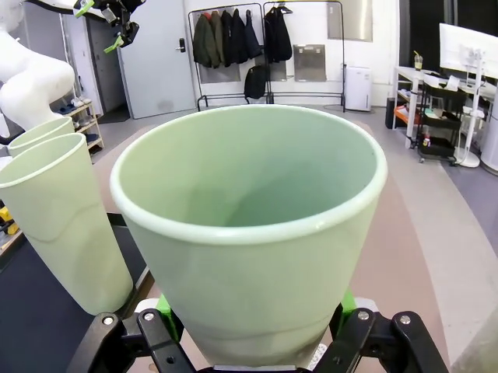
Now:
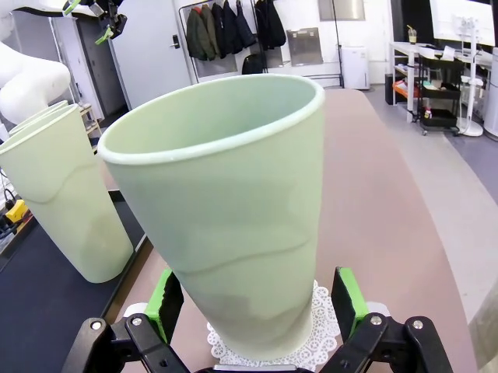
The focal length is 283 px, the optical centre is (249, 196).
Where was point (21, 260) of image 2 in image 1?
[14, 274]
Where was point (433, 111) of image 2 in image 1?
[431, 139]
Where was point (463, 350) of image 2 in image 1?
out of view
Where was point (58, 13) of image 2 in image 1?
[69, 11]
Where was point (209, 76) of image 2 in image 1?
[212, 83]
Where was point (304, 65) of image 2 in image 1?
[307, 81]
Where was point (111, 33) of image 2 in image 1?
[121, 42]
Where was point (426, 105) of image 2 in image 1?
[426, 132]
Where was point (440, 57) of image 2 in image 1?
[444, 86]
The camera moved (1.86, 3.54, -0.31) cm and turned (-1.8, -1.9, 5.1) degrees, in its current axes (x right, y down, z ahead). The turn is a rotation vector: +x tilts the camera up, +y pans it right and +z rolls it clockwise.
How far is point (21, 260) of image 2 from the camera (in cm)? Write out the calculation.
Same point in image 1: (14, 274)
Lens distortion: too large to triangulate
Depth by eye ≈ 29.7 cm
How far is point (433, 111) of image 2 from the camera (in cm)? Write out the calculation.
Same point in image 1: (431, 139)
Lens distortion: too large to triangulate
Depth by eye ≈ 216.2 cm
